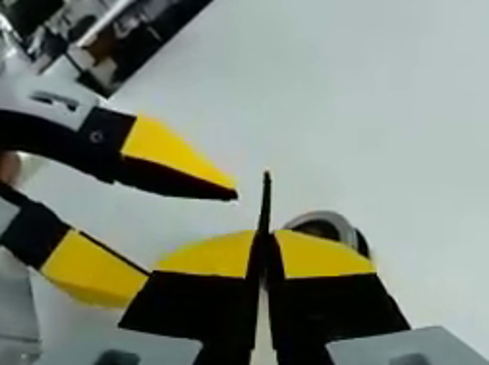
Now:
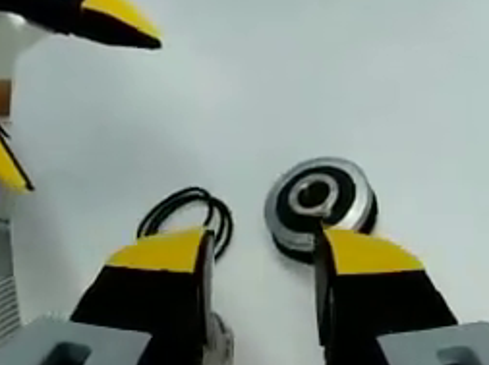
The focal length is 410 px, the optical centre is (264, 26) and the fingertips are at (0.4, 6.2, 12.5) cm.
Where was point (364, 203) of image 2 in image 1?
[349, 244]
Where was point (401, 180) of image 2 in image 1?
[391, 214]
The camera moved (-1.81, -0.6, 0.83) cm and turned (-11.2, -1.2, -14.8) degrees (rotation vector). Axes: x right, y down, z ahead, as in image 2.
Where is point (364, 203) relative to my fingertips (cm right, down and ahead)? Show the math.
In image 1: (349, 244)
Lens distortion: too large to triangulate
Depth ≈ 13.5 cm
Right of the camera ≈ 3.6 cm
Down from the camera ≈ 6.4 cm
Offset = (right, down, depth) - fingertips = (3.6, 6.4, 13.5) - (0.4, 6.2, 12.5) = (3.2, 0.2, 1.0) cm
Would the fingertips close on that exact spot? maybe
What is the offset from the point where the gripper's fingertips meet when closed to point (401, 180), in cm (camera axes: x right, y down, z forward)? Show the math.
In image 1: (391, 214)
Lens distortion: too large to triangulate
Depth ≈ 15.7 cm
Right of the camera ≈ 5.7 cm
Down from the camera ≈ 6.5 cm
Offset = (right, down, depth) - fingertips = (5.7, 6.5, 15.7) - (0.4, 6.2, 12.5) = (5.3, 0.3, 3.2) cm
Would the fingertips close on that exact spot? no
